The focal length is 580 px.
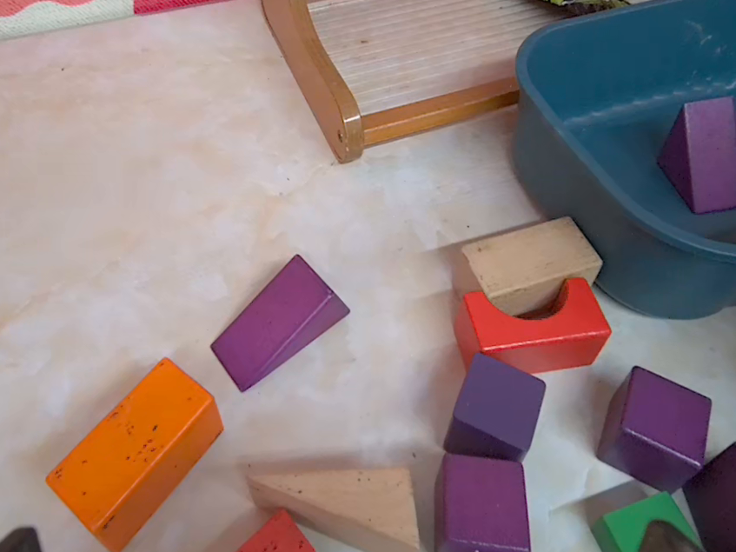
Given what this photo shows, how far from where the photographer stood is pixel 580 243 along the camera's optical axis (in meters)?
0.284

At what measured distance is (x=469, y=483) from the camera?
21.9 cm

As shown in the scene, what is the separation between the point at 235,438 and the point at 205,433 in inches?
0.73

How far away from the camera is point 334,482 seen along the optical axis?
21.7 centimetres

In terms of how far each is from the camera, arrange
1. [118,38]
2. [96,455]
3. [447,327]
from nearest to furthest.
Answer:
[96,455] → [447,327] → [118,38]

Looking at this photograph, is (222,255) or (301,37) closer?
(222,255)

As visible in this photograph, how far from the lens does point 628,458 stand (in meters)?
0.244

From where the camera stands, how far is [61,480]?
0.695 ft

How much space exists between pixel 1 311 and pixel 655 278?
31.0 cm

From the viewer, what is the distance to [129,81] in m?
0.391

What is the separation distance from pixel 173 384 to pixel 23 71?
291 mm

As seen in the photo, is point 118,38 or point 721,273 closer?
point 721,273

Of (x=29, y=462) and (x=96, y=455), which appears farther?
(x=29, y=462)

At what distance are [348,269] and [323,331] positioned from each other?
3.9cm

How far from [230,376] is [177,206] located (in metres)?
0.110

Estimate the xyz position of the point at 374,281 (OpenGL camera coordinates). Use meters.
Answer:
(0.002, -0.001, -0.304)

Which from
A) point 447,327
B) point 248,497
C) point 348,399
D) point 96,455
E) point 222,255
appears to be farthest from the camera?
point 222,255

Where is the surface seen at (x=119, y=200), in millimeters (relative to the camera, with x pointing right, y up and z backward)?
(-145, 42, -328)

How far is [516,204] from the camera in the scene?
33.6 centimetres

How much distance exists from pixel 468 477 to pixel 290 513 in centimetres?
6.8

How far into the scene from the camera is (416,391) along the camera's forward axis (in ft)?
0.889

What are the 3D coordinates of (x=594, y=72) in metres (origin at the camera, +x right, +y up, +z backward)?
(0.133, 0.113, -0.344)

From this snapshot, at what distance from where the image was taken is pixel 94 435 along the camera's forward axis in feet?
0.727
